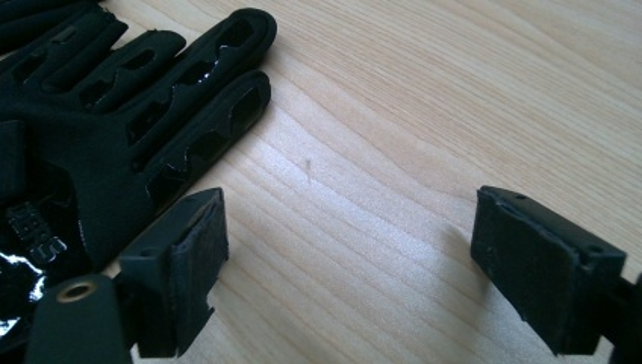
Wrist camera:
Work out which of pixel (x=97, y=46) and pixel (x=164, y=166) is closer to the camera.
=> Pixel (x=164, y=166).
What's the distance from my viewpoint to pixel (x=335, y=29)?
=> 15.7 cm.
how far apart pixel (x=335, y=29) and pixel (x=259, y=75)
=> 5.3 cm.
